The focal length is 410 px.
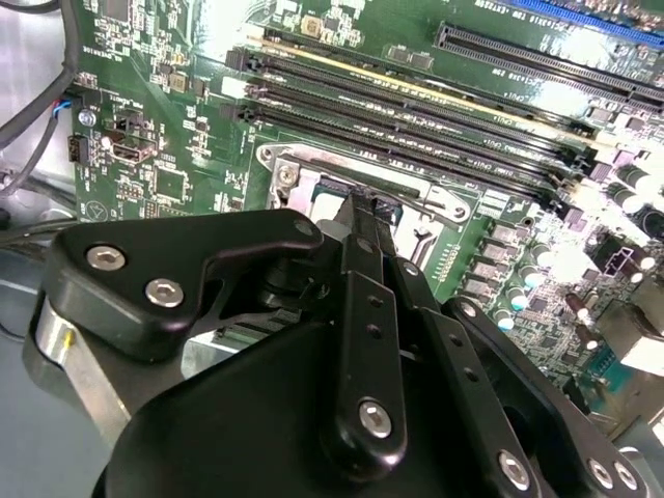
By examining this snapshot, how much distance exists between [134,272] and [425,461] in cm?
5.9

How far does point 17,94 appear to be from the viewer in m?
0.207

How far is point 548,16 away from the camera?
0.151 metres

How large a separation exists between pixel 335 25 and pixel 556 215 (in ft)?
0.394

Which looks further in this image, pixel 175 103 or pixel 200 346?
pixel 200 346

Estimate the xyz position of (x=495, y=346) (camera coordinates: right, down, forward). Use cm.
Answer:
(4.3, 2.6, 10.7)

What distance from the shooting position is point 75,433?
0.596 feet

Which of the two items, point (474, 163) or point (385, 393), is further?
point (474, 163)

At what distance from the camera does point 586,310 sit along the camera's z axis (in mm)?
197

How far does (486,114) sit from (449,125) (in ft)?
0.049

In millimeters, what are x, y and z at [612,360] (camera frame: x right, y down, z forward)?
(148, 60, 213)

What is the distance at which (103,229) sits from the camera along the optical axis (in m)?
0.077

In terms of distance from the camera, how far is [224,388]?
0.211 ft

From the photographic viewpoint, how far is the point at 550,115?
16.6 centimetres

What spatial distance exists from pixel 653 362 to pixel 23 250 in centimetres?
35.2

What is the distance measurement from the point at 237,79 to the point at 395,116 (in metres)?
0.067

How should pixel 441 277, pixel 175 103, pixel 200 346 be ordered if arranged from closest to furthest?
pixel 175 103 < pixel 441 277 < pixel 200 346

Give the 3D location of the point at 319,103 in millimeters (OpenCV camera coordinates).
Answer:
(-5, -61, 175)

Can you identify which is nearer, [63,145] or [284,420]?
[284,420]

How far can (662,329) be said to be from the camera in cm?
17.9

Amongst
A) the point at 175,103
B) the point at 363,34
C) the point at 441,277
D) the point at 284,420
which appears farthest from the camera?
the point at 441,277

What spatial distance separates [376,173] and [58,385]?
0.145m

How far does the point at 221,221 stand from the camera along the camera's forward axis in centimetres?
9.7
